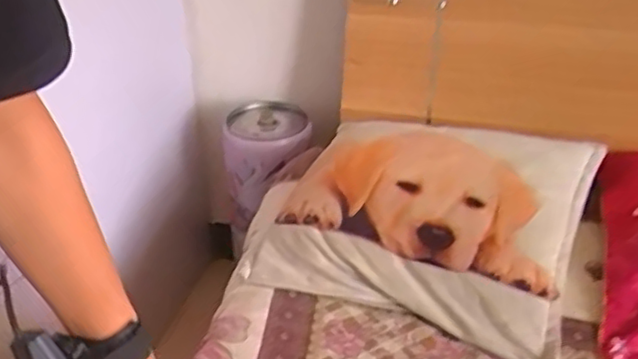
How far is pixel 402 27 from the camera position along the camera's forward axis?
112.0cm

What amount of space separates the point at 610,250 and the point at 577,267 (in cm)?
5.4

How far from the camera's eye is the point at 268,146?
1206mm

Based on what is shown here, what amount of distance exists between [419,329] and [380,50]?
517mm

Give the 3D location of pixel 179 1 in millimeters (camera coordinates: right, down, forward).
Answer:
(-282, -359, 1357)

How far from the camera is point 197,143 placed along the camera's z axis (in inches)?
57.77

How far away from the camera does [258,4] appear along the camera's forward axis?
1.286 m

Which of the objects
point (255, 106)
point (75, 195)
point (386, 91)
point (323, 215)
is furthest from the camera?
point (255, 106)

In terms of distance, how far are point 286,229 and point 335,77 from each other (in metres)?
0.384

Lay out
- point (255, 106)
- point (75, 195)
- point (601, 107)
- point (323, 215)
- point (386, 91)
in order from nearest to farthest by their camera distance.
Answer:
point (75, 195), point (323, 215), point (601, 107), point (386, 91), point (255, 106)

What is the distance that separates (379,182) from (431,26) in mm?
300

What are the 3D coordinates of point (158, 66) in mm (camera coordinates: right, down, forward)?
(-342, -240, 1429)

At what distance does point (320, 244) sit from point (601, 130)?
51.7cm

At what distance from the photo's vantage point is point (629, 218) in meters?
0.941

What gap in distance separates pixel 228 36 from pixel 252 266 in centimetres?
58.1

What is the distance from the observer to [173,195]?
5.028 feet

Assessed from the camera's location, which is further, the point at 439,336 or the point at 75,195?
the point at 439,336

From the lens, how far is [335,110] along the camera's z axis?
1215 mm

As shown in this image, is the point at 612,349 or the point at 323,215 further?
the point at 323,215

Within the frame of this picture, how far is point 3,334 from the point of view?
1.106 m

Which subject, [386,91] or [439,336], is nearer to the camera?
[439,336]

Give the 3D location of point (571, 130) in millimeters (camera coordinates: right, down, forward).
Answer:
(414, -80, 1116)

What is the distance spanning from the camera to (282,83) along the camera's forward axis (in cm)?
127.4
